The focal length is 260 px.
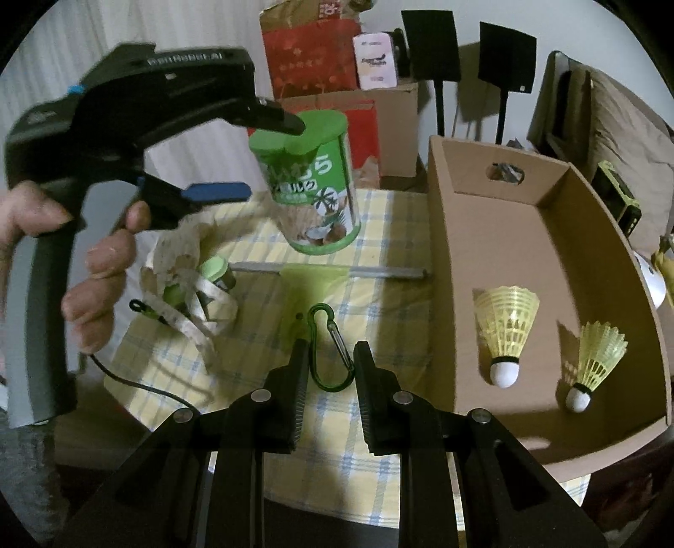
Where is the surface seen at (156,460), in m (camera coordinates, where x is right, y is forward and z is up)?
(-0.047, 0.046, -0.049)

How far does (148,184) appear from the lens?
0.130 metres

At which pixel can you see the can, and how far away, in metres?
[320, 202], 0.251 metres

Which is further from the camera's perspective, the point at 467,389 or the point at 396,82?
the point at 396,82

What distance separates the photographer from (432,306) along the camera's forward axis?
9.54 inches

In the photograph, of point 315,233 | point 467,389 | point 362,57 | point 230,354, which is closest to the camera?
point 467,389

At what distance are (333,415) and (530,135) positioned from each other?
1161mm

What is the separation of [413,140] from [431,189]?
405 mm

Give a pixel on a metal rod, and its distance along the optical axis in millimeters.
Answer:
(378, 273), 270 millimeters

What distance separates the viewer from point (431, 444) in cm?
5.7

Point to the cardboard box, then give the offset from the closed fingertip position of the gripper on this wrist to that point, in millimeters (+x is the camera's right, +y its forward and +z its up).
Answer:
(526, 236), offset (261, 142, 94)

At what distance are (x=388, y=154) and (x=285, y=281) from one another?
0.547 metres

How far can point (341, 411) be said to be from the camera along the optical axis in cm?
19.7

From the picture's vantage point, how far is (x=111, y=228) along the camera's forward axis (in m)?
0.085

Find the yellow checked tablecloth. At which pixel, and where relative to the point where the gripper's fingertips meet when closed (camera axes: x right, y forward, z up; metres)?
[333,436], offset (0.002, 0.055, -0.091)

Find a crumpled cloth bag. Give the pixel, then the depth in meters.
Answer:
(185, 270), 0.263 meters

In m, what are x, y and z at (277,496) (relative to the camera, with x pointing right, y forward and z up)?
(-0.043, 0.153, -0.177)

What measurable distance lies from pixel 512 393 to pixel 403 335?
0.121 meters

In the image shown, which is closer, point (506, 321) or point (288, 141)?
point (506, 321)

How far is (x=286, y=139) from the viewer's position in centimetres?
20.9

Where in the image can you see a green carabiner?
[332,388]

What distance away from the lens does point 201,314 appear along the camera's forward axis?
26.1 cm

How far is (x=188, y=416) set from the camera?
6.5cm
